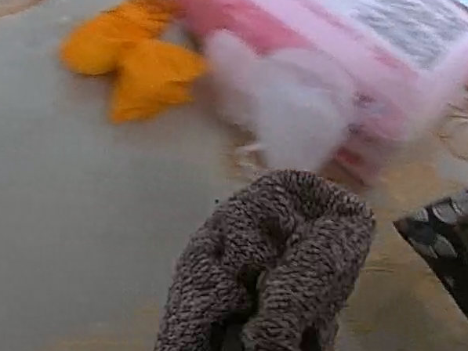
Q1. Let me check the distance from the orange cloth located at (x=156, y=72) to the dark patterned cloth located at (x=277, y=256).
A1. The 3D distance between the orange cloth located at (x=156, y=72) and the dark patterned cloth located at (x=277, y=256) comes to 4.8 inches.

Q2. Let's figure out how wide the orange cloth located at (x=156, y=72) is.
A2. From the image, the width of the orange cloth located at (x=156, y=72) is estimated at 1.3 inches.

